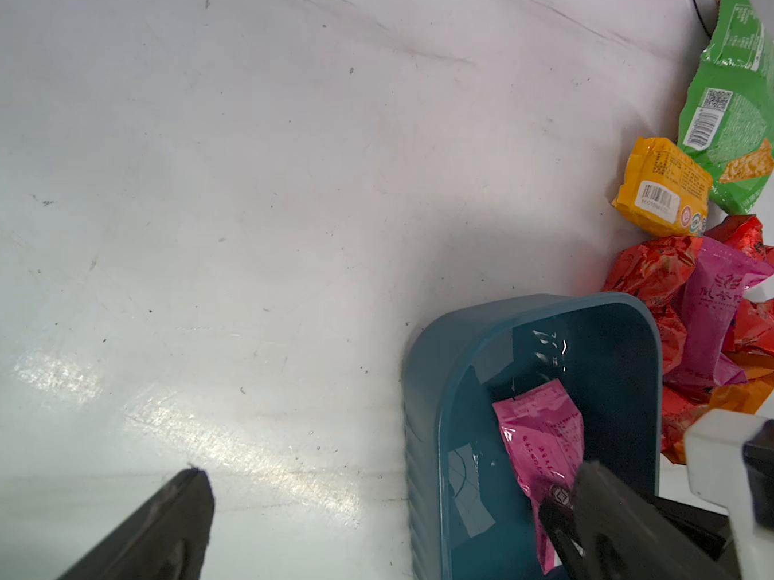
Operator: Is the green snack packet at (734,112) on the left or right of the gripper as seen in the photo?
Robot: right
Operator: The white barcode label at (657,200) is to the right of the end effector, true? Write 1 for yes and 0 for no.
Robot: 1
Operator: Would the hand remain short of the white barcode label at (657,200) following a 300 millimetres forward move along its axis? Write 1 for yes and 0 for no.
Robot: 0
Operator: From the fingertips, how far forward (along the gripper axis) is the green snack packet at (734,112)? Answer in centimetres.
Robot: 24.2
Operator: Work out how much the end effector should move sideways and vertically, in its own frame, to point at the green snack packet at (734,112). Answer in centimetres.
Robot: 27.4 right / 5.1 up
